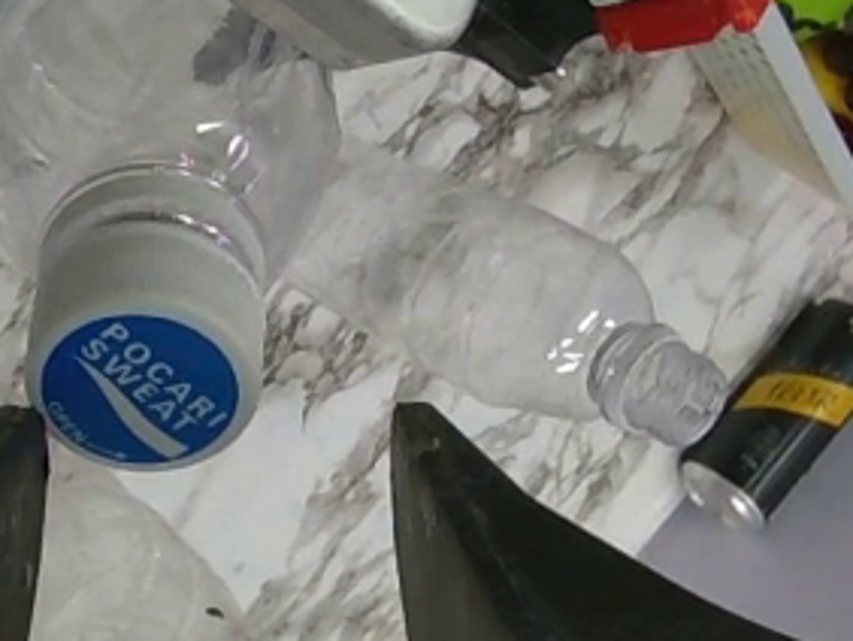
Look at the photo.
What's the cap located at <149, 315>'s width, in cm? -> approximately 2.9 cm
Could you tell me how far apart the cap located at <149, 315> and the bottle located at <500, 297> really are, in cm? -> approximately 23.6 cm
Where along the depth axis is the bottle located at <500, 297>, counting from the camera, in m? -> approximately 0.361 m
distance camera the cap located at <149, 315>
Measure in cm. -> approximately 14.1 cm
